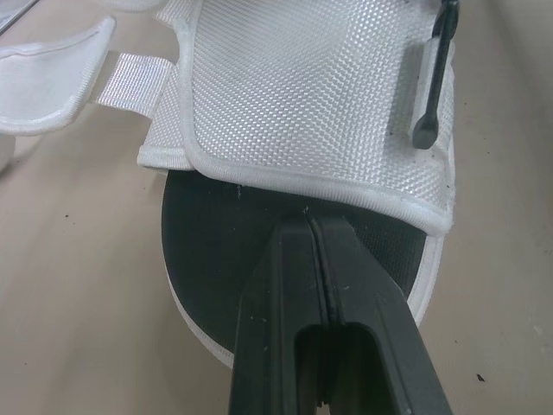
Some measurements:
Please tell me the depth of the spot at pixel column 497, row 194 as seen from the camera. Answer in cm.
9.9 centimetres.
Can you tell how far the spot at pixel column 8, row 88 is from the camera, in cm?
15.1 centimetres.
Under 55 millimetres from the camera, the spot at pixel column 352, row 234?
No.
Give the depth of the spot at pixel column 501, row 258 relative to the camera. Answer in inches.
3.6 inches.
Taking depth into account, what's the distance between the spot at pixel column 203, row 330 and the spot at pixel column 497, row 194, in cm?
9.6 centimetres.
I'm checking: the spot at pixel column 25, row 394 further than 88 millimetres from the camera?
Yes.
